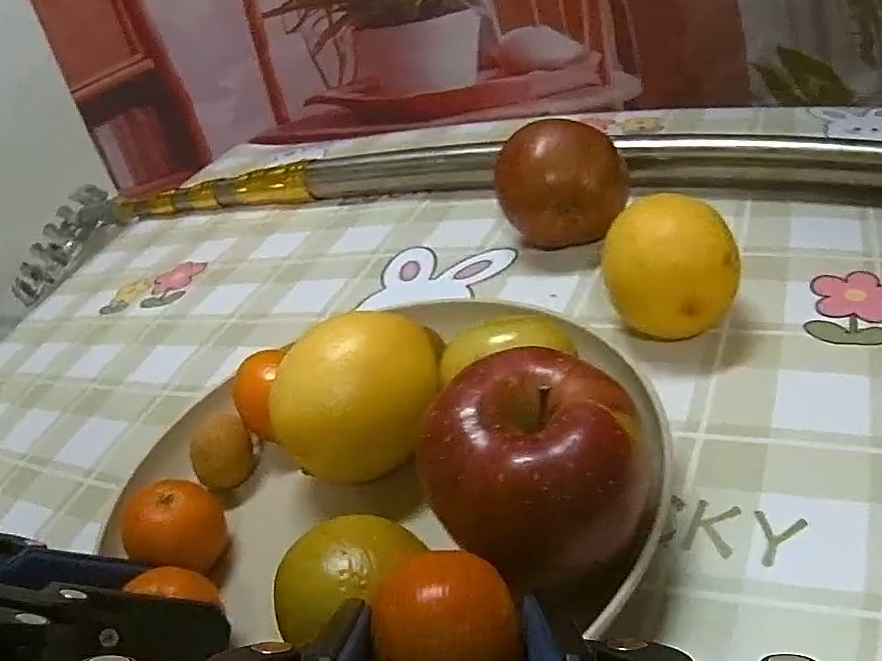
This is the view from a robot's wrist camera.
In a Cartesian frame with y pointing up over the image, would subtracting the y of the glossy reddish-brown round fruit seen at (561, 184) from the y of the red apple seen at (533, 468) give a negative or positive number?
Negative.

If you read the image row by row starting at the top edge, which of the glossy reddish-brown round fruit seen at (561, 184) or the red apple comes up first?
The glossy reddish-brown round fruit.

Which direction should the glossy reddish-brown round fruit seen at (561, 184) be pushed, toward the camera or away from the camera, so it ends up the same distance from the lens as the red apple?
Toward the camera.

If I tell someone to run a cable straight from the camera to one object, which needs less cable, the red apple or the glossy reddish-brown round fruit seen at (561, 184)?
The red apple.

